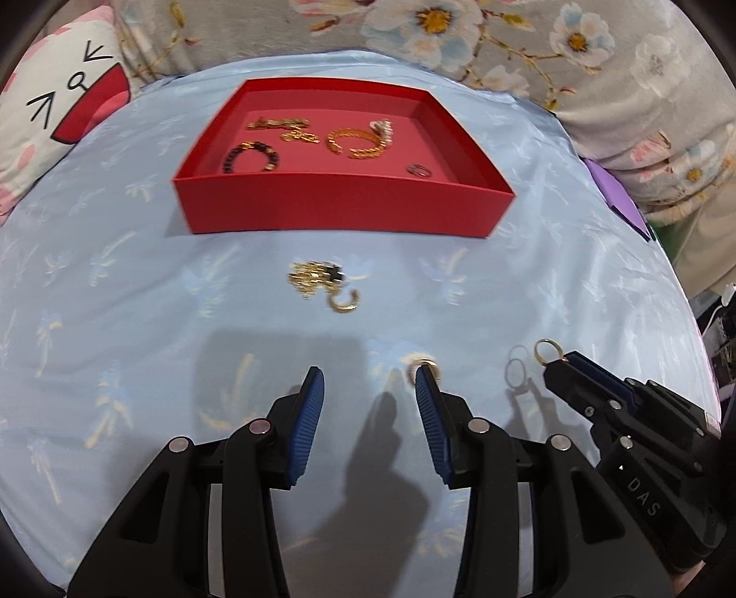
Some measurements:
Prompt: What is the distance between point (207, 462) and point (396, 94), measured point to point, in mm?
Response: 414

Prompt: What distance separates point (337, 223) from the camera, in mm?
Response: 192

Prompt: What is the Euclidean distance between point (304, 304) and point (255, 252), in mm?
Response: 53

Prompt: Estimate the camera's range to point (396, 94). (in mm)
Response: 307

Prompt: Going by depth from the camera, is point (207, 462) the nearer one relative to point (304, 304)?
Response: yes

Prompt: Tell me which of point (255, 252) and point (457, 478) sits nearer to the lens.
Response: point (457, 478)

